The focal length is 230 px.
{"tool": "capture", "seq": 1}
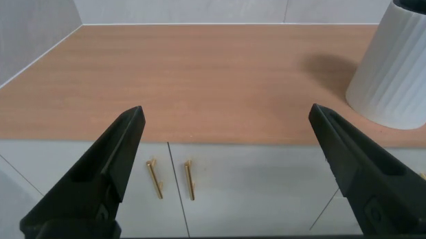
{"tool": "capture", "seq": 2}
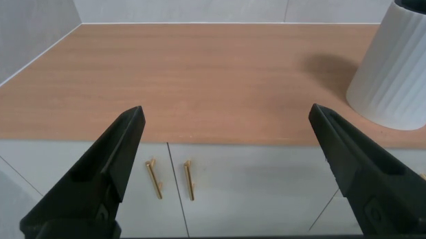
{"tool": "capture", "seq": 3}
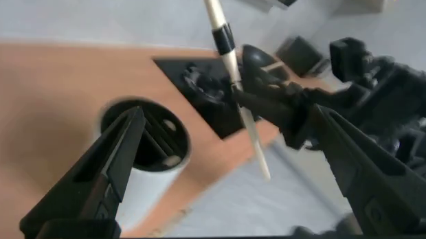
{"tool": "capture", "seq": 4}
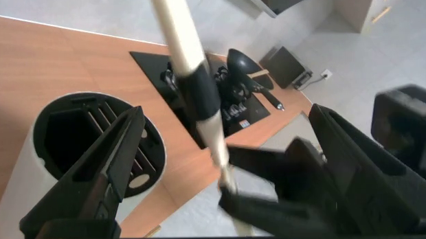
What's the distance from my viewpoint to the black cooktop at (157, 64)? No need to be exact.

834 millimetres

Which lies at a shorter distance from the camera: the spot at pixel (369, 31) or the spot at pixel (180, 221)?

the spot at pixel (180, 221)

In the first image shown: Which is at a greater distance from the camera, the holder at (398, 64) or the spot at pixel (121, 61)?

the spot at pixel (121, 61)

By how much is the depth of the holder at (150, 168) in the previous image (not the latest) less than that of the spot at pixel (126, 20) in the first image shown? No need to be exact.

619 millimetres

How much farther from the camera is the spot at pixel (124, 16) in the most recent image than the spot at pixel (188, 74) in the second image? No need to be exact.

171 millimetres

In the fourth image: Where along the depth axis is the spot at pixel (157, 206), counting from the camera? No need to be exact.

450 millimetres

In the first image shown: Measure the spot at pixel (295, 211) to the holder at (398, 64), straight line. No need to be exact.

471 millimetres

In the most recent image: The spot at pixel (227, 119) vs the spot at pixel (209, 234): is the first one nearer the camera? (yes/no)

yes

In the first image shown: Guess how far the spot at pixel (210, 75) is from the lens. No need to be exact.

586 millimetres

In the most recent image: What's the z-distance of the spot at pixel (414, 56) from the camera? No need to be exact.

1661 millimetres

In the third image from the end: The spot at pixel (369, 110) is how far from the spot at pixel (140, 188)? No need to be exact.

560 millimetres

